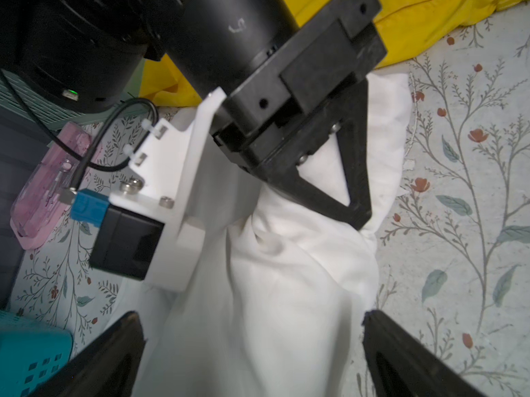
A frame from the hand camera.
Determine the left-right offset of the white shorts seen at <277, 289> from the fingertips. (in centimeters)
right: 1.3
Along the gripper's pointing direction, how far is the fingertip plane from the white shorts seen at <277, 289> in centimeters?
1.6
